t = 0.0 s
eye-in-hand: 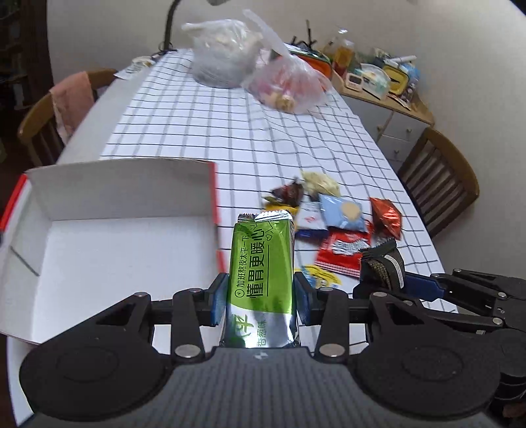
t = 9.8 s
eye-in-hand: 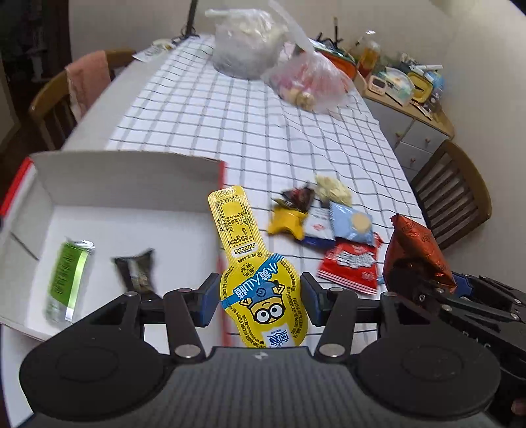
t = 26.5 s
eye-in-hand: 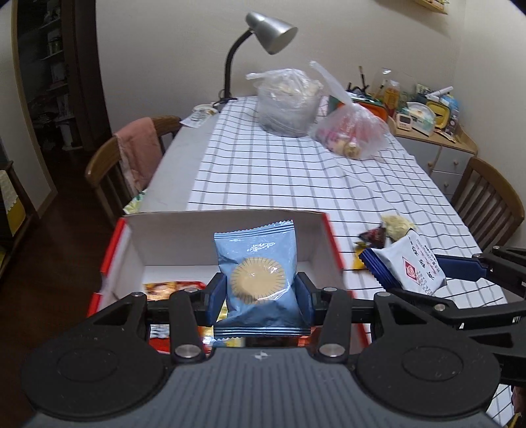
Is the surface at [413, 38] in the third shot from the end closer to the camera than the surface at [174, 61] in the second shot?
Nope
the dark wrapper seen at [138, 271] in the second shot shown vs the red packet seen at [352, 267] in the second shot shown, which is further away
red packet
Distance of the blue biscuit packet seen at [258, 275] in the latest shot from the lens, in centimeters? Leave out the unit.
14.8
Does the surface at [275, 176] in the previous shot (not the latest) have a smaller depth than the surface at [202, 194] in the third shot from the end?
Nope
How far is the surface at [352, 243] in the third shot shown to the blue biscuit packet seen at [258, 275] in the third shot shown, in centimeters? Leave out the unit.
32.9
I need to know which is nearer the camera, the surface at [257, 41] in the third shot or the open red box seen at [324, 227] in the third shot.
open red box seen at [324, 227] in the third shot
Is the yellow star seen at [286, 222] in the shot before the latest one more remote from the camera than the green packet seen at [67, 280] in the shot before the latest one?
Yep
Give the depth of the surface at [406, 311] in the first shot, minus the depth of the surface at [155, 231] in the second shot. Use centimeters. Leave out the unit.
-24.3
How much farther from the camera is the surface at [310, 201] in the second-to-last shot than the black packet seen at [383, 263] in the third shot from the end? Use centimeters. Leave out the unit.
23.5
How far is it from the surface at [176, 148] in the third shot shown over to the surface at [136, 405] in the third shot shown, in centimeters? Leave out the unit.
69.9
